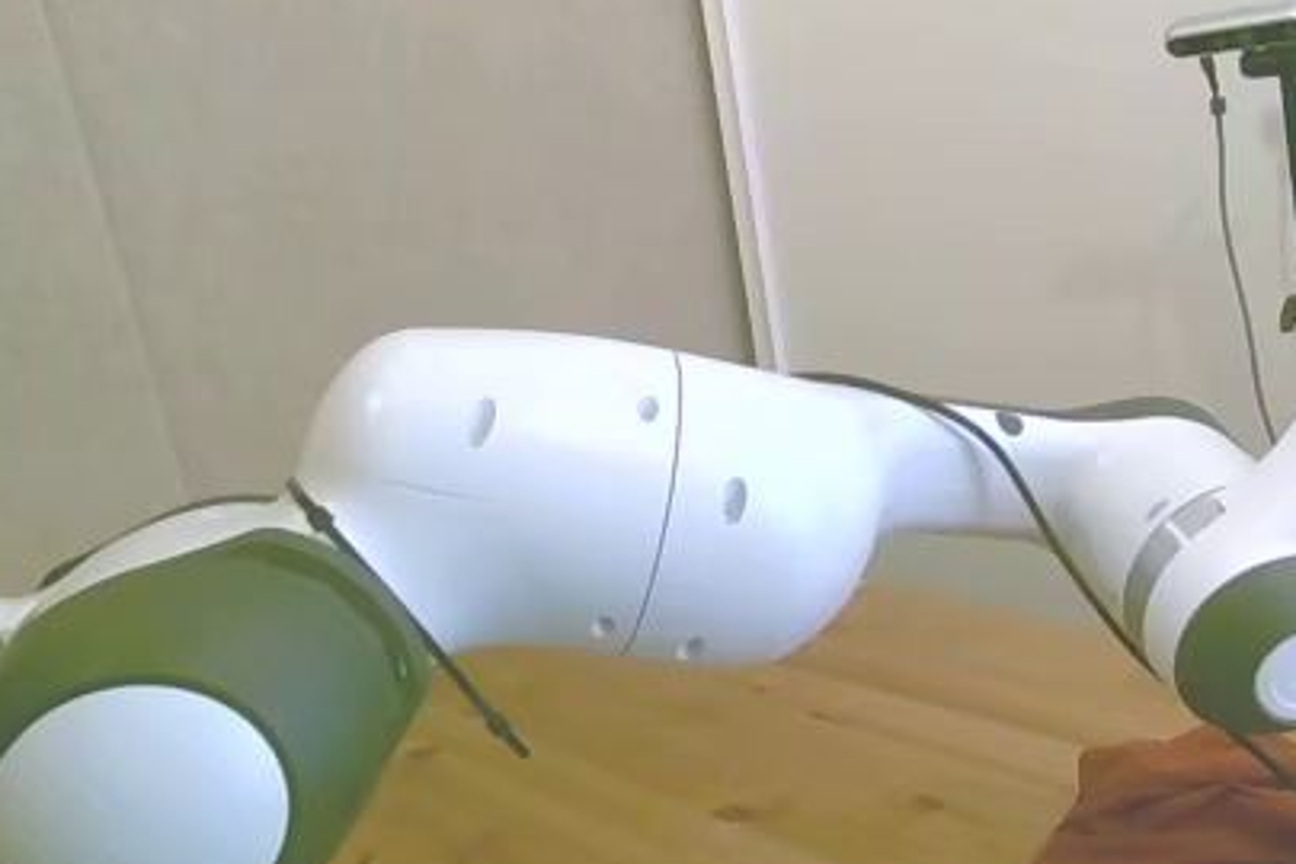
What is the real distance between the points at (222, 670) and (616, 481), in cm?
12.0
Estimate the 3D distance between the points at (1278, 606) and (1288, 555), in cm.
2.1
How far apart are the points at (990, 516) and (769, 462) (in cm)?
19.0
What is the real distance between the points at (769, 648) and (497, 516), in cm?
10.2
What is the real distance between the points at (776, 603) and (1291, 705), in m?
0.22
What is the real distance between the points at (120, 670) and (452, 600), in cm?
9.5
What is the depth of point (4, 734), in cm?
31.3
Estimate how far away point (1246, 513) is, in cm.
50.5
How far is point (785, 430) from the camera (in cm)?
42.0
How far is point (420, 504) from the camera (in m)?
0.38
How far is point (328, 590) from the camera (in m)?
0.36
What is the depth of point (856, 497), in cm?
42.9
